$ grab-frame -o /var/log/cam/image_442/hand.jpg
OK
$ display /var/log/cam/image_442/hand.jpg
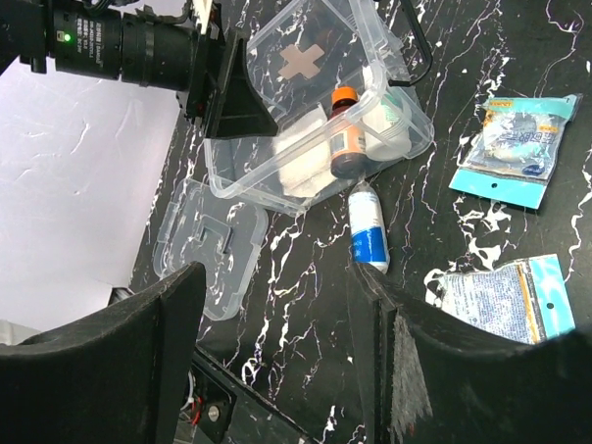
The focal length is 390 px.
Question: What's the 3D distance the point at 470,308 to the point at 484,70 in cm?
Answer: 22.7

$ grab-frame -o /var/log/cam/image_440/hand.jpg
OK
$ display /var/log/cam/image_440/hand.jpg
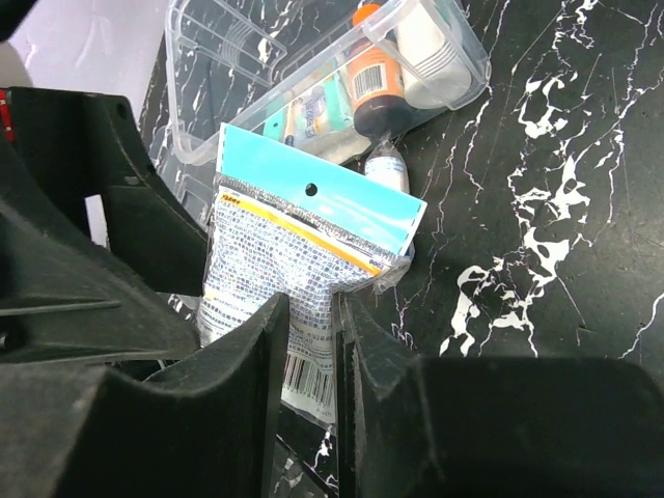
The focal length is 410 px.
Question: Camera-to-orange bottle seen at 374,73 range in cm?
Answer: 29.9

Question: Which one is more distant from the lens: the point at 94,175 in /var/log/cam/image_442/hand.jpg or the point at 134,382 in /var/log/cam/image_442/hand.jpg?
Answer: point at 94,175 in /var/log/cam/image_442/hand.jpg

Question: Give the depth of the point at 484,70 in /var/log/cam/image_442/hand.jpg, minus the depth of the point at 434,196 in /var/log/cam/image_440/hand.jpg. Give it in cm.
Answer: 6.3

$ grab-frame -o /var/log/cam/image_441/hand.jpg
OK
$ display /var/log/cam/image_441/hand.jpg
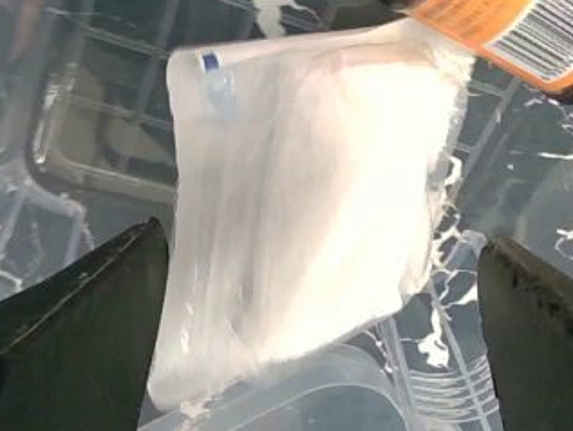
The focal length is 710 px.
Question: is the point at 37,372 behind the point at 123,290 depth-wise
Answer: no

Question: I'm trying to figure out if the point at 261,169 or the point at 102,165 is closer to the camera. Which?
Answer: point at 261,169

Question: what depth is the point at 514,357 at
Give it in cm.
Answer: 11.6

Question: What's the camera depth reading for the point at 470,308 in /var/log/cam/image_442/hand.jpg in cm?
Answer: 32.2

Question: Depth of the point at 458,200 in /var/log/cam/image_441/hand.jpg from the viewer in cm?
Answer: 24.7

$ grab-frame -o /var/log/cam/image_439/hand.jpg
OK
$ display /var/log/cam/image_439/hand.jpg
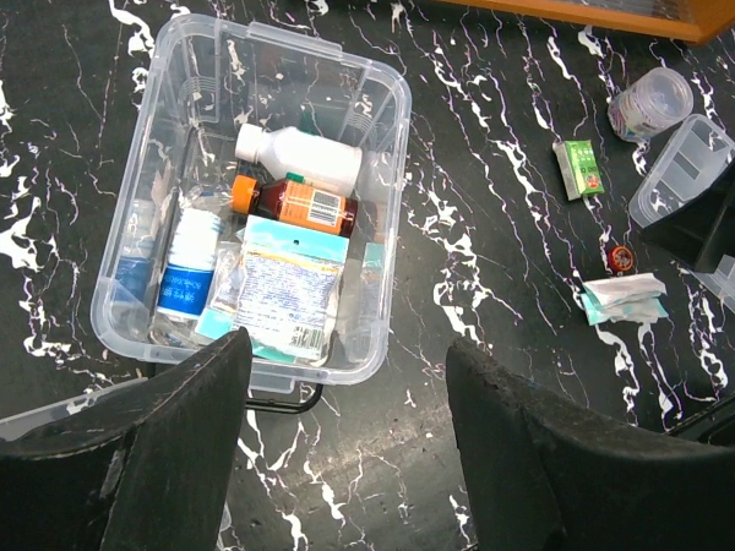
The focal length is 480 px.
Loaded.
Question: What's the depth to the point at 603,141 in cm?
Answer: 52.7

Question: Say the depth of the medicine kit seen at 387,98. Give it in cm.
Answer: 33.7

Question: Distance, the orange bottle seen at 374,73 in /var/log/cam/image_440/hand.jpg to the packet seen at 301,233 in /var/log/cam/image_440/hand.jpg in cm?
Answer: 20.5

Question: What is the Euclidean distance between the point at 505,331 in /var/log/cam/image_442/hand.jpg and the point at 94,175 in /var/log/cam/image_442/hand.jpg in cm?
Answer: 68.2

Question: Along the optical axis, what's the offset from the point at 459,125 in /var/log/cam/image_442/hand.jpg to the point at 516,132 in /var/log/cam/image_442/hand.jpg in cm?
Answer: -5.1

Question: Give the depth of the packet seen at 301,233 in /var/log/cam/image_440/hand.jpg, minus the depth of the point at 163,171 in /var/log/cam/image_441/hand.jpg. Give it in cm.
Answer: -8.7

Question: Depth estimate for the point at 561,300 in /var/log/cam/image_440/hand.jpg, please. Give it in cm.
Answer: 24.7

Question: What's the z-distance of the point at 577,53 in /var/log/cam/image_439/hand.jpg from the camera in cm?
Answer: 54.3

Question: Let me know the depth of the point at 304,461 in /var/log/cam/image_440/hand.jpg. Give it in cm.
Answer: 35.6

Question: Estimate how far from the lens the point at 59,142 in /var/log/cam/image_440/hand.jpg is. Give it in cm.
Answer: 17.9

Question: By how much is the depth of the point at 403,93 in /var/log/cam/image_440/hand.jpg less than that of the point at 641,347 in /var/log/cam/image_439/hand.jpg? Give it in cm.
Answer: 19.1

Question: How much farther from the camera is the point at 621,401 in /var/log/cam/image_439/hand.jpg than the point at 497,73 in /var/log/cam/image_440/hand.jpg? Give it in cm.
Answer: 17.9

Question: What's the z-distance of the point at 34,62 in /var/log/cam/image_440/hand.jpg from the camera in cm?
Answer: 54.0

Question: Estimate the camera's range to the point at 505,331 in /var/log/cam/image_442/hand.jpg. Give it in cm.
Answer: 30.5

